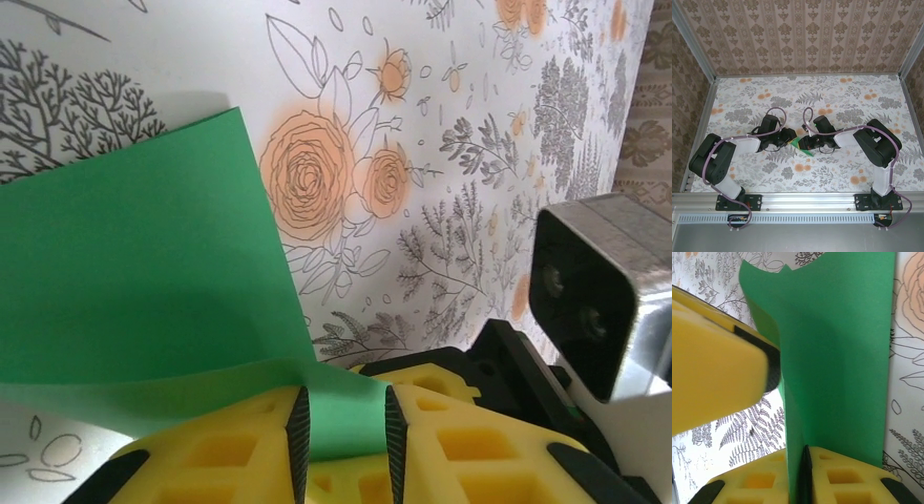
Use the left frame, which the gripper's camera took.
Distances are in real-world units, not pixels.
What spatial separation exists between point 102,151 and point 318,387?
0.221 feet

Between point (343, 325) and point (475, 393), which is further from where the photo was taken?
point (343, 325)

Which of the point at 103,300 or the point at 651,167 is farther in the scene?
the point at 651,167

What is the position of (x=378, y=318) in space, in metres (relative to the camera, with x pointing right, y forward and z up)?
(0.016, 0.170, -0.027)

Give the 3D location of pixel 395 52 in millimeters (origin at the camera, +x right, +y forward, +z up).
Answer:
(20, 146, 72)

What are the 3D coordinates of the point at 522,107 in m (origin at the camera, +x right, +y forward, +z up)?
(0.113, 0.252, 0.090)

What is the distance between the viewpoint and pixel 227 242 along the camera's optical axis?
104mm

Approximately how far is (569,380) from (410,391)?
9.0cm

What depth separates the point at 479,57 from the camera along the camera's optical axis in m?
0.20

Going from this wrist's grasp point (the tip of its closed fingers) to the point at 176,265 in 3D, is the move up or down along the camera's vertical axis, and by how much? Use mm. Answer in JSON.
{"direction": "up", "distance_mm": 31}

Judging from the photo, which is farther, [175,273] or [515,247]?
[515,247]

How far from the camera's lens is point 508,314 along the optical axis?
0.31 metres

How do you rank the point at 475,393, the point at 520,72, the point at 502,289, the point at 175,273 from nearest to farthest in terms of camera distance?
the point at 175,273 < the point at 475,393 < the point at 520,72 < the point at 502,289

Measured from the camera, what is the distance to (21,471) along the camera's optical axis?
81 millimetres

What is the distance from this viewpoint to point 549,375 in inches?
5.51

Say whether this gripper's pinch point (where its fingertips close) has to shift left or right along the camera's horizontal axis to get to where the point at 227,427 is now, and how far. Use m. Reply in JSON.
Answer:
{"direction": "left", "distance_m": 0.021}

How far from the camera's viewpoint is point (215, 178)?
0.323ft

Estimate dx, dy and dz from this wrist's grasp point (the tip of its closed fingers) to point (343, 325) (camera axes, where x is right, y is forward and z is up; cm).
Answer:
(-0.1, 5.9, 0.7)

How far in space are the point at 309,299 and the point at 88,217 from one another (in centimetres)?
7.3

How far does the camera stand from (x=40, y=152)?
7.3 cm

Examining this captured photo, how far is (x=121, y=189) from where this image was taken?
83mm

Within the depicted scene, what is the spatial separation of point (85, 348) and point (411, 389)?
0.07m

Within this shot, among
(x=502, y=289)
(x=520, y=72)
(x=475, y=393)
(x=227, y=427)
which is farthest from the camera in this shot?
(x=502, y=289)

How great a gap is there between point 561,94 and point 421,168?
0.684 ft

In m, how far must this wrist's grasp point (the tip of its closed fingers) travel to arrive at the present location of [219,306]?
0.04

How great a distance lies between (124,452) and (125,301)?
1.34 inches

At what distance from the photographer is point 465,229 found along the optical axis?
0.722 feet
